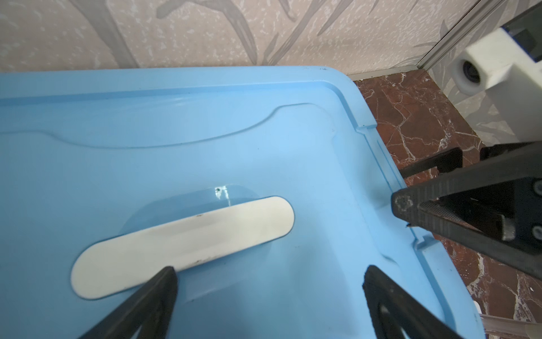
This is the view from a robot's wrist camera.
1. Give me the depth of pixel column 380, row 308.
81 mm
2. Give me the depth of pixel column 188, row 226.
111 mm
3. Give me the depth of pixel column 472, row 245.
108 mm
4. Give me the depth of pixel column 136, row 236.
104 mm
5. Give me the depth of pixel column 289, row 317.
114 mm
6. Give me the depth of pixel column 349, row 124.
183 mm
